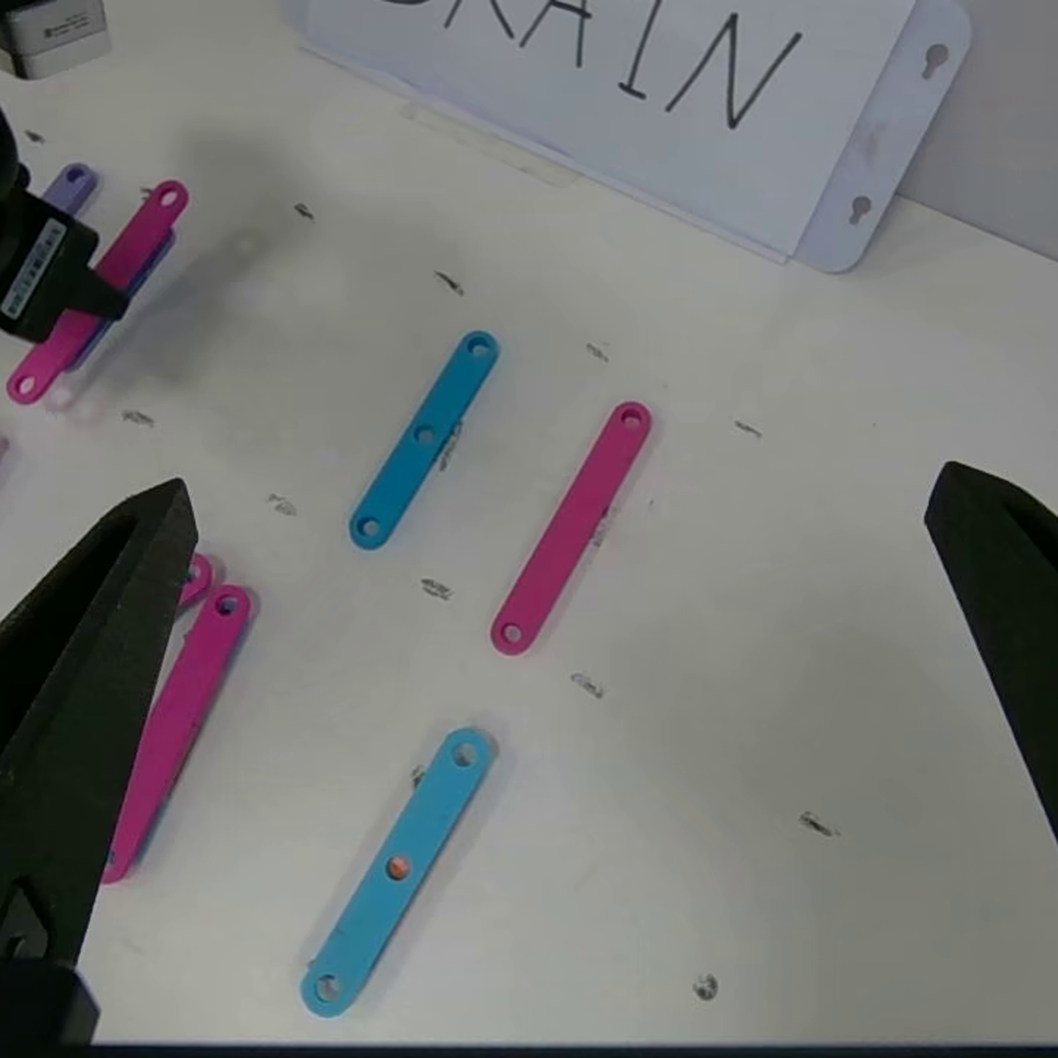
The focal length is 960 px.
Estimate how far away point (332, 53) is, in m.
0.525
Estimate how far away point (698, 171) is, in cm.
45.9
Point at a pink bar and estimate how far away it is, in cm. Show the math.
Location: (535, 592)
Edges: (502, 651), (642, 404)
Size in the image = √((642 − 502)² + (651 − 404)²) = 284 px
True size ≈ 12.9 cm
Distance from the camera = focal length × true size ÷ size in the image = 960 × 12.9 ÷ 284 = 43.6 cm
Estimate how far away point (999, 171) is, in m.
0.427
